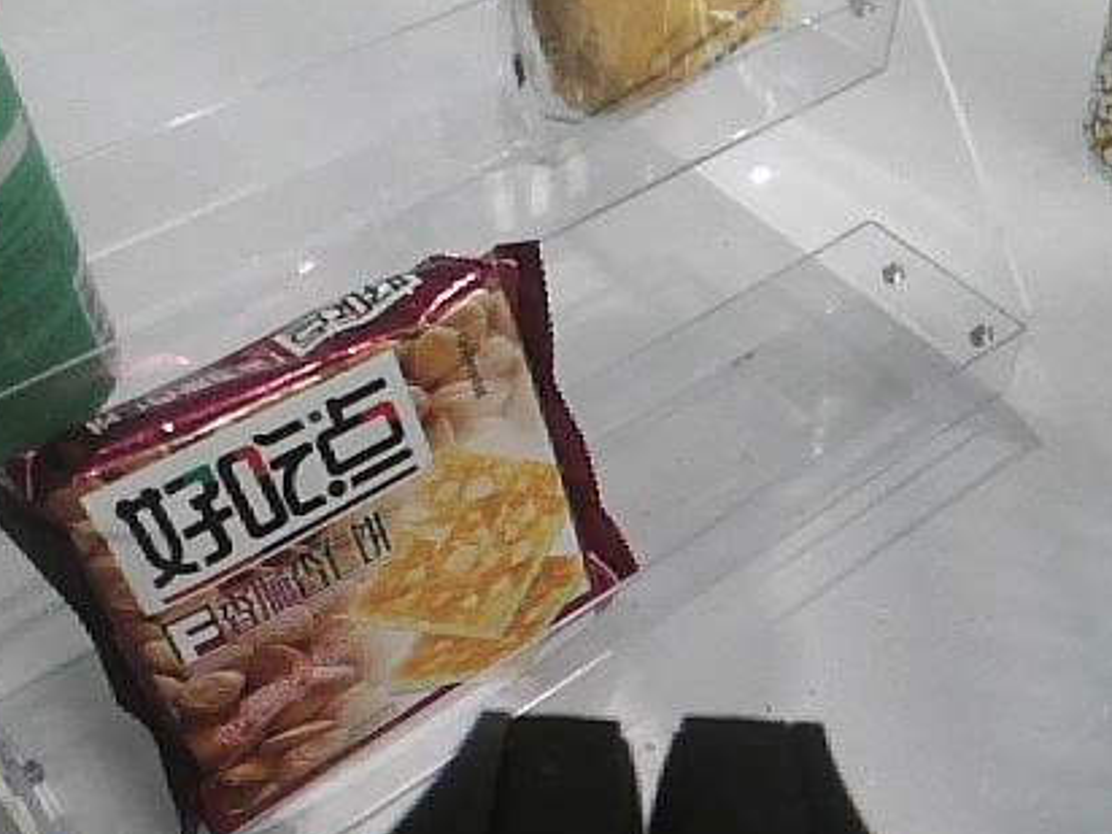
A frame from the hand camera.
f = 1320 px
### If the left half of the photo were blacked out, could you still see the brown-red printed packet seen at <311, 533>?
No

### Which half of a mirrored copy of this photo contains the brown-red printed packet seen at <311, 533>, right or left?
Right

